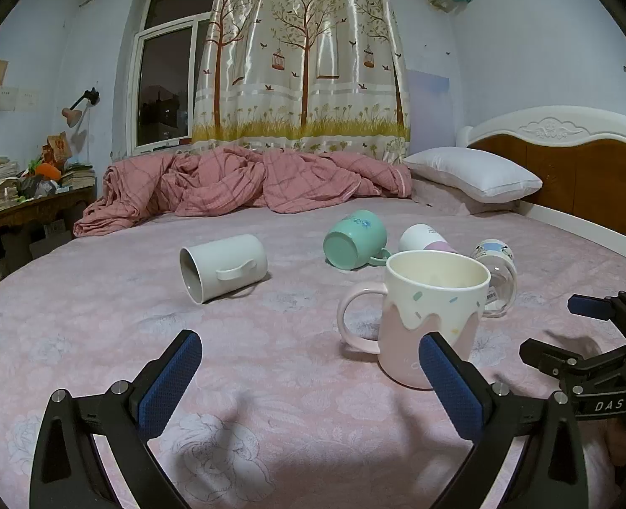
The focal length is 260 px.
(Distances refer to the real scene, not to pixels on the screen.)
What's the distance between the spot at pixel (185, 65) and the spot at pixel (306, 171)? Straight line: 117.0 cm.
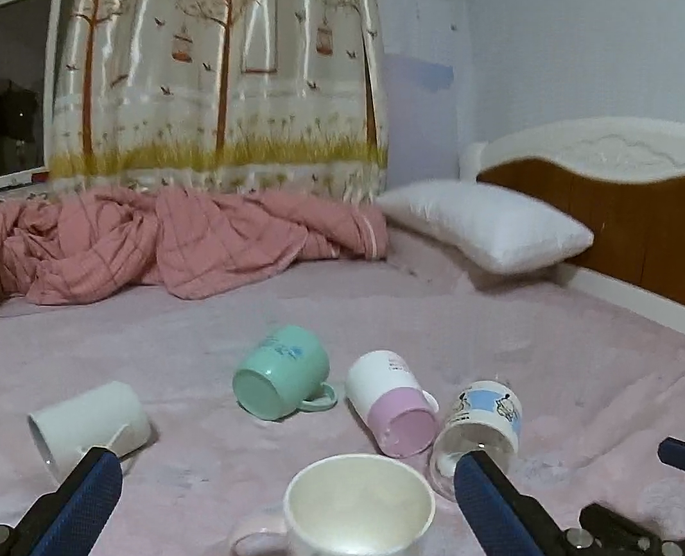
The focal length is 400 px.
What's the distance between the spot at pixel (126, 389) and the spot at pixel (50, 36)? Straight line: 162.1 cm.
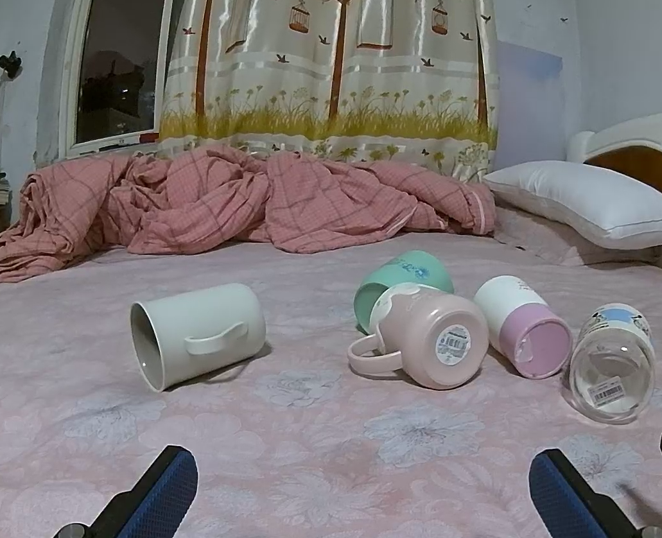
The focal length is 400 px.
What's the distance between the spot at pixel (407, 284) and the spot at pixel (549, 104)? Straight line: 148.7 cm.
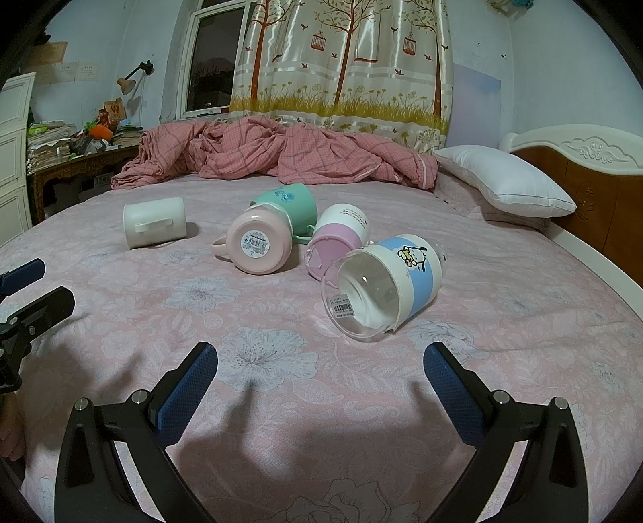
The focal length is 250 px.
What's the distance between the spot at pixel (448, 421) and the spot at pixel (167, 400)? Straight line: 15.8 cm.
